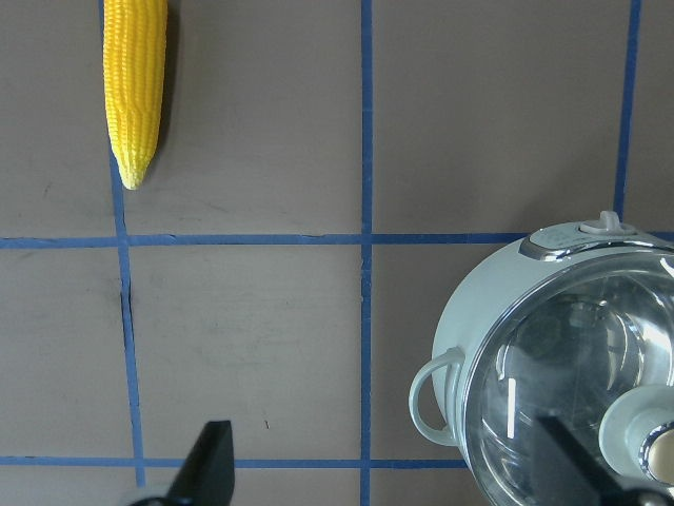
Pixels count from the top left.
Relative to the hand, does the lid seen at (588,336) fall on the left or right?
Right, judging by the image.
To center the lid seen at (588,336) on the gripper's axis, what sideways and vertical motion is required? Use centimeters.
The in-plane displacement from the gripper axis to the lid seen at (588,336) amounts to 21.4 centimeters right and 4.7 centimeters down.
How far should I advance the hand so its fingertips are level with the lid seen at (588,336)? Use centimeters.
28.0 centimeters or so.
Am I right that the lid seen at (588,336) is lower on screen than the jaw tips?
No.
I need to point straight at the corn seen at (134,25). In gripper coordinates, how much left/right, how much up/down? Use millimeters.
Move the gripper 185 millimeters left and 222 millimeters up.
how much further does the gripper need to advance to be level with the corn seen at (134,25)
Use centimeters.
27.1 centimeters in the pointing direction.
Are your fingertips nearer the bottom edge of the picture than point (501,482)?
No.
